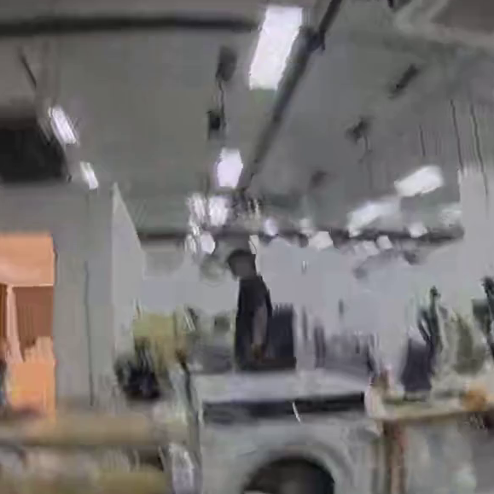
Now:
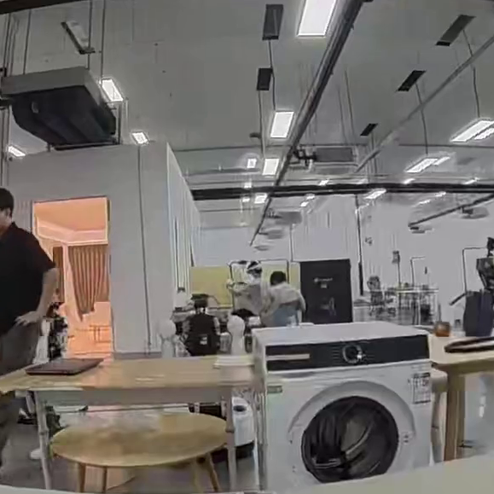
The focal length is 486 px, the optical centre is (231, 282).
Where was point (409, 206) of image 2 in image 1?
[353, 254]
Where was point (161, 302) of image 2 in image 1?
[103, 347]
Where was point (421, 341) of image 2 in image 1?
[359, 397]
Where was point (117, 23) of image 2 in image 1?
[72, 59]
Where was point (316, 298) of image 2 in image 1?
[259, 345]
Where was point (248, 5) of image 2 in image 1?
[202, 49]
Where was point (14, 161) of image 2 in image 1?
out of view
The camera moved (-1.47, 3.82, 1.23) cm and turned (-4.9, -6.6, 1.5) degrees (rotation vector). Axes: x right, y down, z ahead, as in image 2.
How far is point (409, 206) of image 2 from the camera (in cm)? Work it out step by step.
Match in image 1: (353, 254)
Lens distortion: too large to triangulate
Depth by eye ≈ 852.0 cm
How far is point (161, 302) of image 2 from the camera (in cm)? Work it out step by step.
Match in image 1: (103, 347)
Lens distortion: small
With the camera's turn undone = (103, 347) rotated by (4.9, 6.6, -1.5) degrees = (163, 307)
Shift in y = 307 - 302 = 5 px, too small to triangulate
Depth by eye ≈ 653.8 cm
